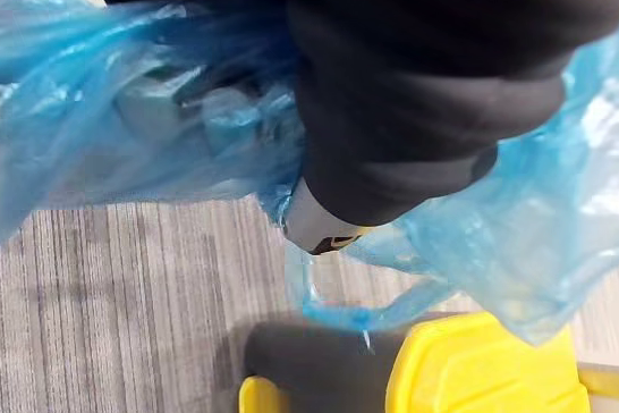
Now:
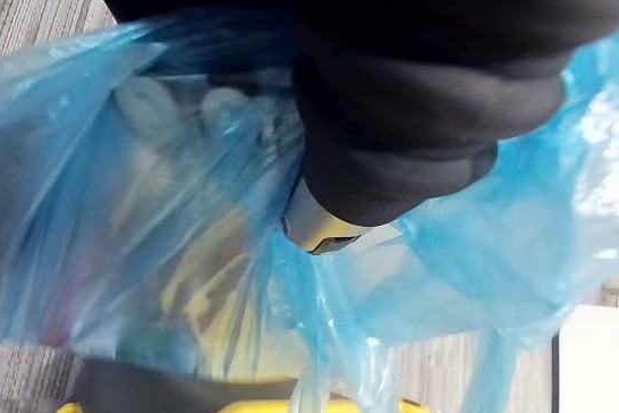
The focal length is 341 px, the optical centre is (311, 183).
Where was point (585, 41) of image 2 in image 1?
on the gripper
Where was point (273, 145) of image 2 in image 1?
moved
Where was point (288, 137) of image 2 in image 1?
moved
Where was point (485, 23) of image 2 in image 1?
on the gripper
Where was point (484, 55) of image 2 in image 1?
on the gripper
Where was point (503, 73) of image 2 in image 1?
on the gripper
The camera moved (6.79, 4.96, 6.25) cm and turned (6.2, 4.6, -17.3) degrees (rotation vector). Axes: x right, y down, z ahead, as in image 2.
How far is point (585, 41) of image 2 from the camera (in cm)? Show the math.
Match in image 1: it moves with the camera, so can't triangulate
Depth by eye ≈ 4.4 cm
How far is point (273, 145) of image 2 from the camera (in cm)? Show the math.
Match in image 1: it moved, so can't triangulate
Depth by eye ≈ 9.7 cm
